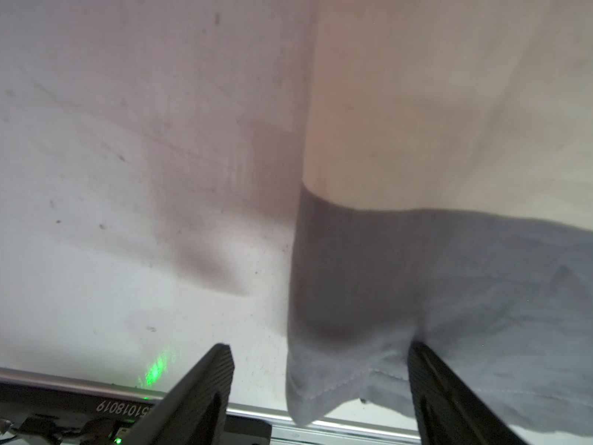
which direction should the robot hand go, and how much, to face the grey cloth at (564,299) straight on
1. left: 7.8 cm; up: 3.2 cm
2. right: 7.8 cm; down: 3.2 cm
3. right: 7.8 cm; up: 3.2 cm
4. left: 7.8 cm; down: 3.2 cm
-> 3
